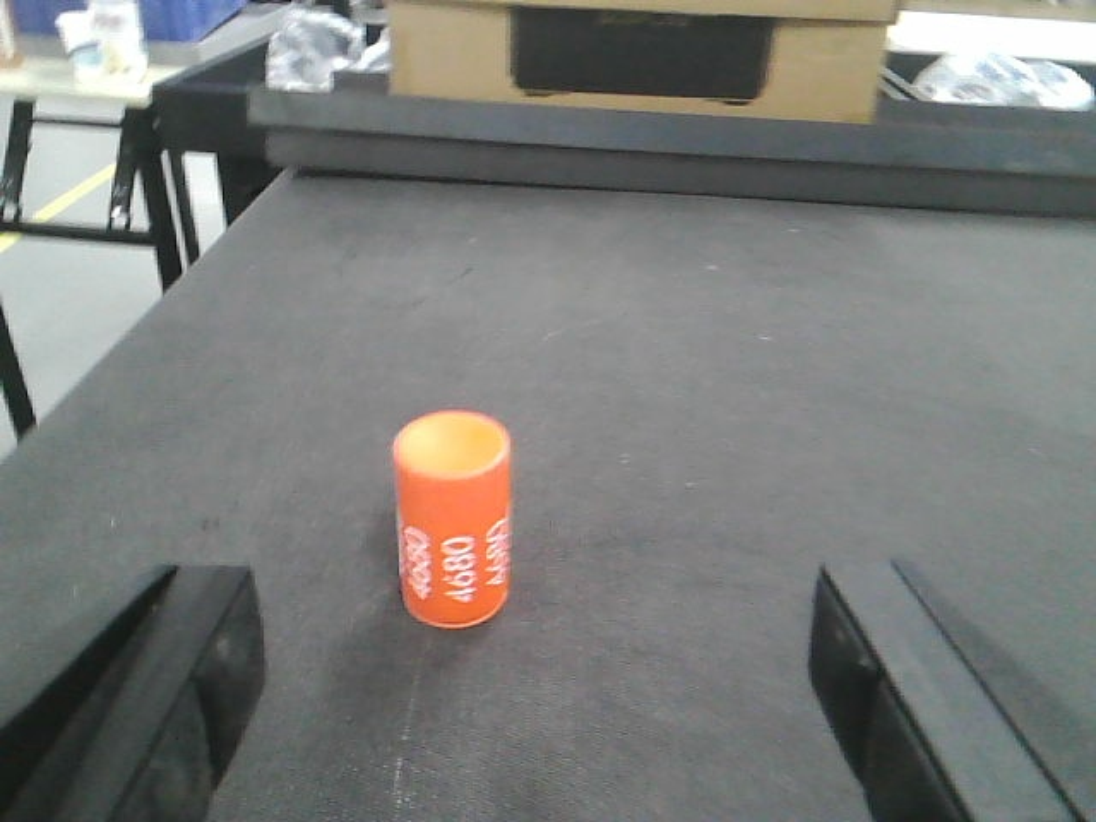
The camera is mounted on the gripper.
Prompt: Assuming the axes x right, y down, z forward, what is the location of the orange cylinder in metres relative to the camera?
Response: (-0.031, 0.030, 0.329)

